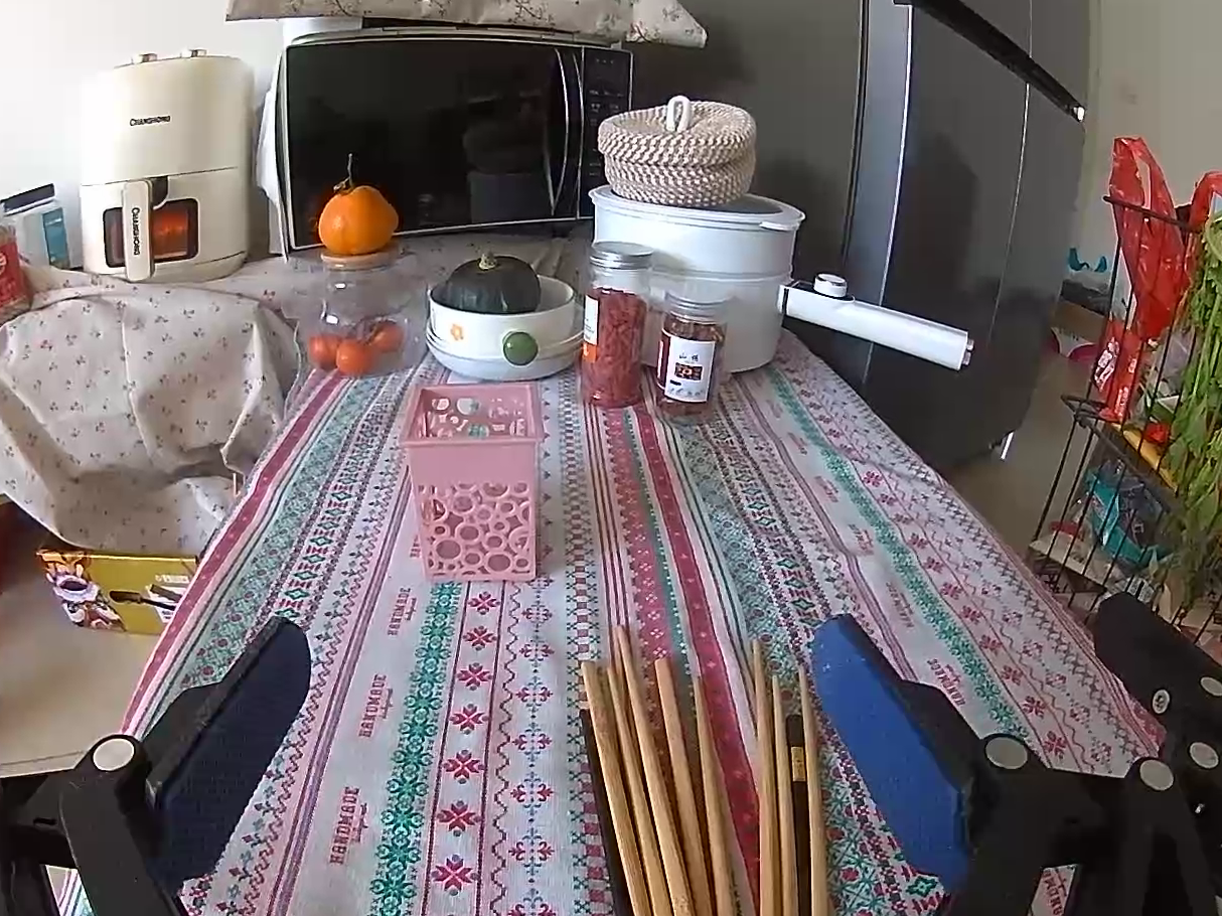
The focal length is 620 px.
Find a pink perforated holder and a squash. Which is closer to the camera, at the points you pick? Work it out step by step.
Pink perforated holder: pixel (472, 442), depth ≈ 33.4 cm
Squash: pixel (494, 283), depth ≈ 62.1 cm
Compare the depths: 33.4 < 62.1
Closer: pink perforated holder
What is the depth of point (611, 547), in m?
0.42
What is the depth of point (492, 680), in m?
0.31
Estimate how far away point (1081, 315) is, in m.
1.87
